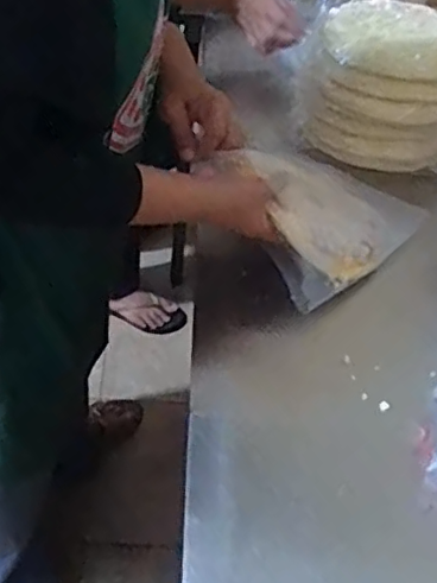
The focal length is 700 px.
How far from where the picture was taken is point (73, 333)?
0.89 metres

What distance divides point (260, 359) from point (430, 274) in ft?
0.77

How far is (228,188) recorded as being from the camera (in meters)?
0.70

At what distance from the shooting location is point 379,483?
646mm

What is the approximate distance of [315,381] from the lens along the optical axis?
70.7 cm

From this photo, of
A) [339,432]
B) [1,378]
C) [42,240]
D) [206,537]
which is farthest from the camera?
[1,378]

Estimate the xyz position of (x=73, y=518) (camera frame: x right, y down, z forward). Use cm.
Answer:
(-29.0, 44.0, 144.0)

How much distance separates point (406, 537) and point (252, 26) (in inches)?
29.69

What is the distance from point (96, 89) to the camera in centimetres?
64.4

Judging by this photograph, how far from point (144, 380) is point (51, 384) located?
64.6cm

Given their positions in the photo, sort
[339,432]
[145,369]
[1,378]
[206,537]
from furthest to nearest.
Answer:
1. [145,369]
2. [1,378]
3. [339,432]
4. [206,537]

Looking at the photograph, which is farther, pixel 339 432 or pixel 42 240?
pixel 42 240

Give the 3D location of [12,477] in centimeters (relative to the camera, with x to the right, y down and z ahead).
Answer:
(-30.4, 27.1, 105.4)

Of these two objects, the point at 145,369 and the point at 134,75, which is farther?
the point at 145,369

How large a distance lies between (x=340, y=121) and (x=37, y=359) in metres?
0.49

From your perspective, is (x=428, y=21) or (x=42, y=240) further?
(x=428, y=21)

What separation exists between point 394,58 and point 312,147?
163mm

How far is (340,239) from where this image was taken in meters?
0.76

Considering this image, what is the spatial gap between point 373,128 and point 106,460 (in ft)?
2.92

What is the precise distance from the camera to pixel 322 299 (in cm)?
75.2

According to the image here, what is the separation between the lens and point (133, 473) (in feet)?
4.79

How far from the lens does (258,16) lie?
104.9cm

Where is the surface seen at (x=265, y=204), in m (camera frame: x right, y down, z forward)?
(0.047, -0.089, 0.721)
